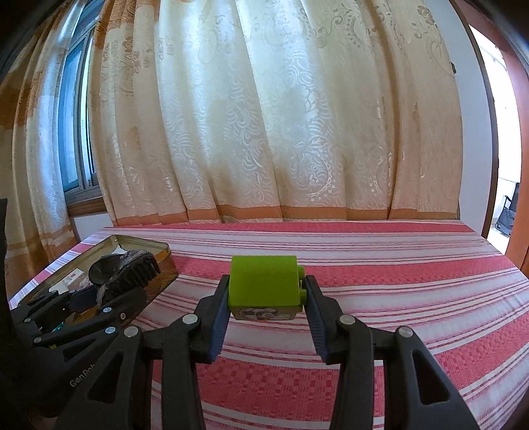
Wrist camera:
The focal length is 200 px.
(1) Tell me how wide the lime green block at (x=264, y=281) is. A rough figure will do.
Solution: My estimate is 4 cm.
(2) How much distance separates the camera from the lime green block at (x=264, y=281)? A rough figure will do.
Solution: It's about 11 cm away.
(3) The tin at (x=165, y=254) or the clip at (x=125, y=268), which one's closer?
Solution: The nearer one is the clip.
